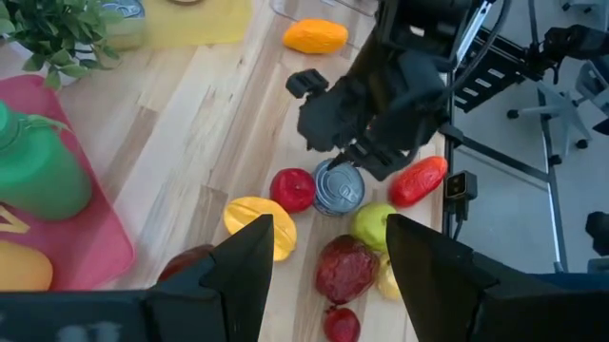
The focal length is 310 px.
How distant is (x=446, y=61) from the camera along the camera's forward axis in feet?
0.950

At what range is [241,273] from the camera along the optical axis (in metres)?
0.066

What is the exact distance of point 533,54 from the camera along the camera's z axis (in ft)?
2.563

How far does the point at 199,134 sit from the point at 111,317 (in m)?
0.453

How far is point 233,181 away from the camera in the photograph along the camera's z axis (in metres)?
0.450

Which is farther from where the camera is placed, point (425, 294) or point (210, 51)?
point (210, 51)

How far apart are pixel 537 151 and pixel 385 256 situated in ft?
7.312

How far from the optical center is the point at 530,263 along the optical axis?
170.9 cm

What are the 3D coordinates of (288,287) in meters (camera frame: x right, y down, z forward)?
(-0.024, 0.155, 0.421)

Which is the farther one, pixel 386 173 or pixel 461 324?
pixel 386 173

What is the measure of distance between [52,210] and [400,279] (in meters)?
0.379

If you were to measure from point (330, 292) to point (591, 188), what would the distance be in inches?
102.91

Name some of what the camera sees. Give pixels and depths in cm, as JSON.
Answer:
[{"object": "dark red fruit", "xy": [347, 268], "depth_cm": 39.2}, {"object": "yellow fruit", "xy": [245, 210], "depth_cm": 39.2}, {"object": "can", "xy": [338, 186], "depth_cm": 47.1}, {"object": "red pepper", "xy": [420, 180], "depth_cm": 49.6}]

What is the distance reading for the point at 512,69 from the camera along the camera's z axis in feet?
2.604

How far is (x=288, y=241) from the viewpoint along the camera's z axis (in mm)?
399

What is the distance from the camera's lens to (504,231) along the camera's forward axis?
5.711ft

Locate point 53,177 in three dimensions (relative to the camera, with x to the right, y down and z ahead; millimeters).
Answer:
(-237, 3, 285)
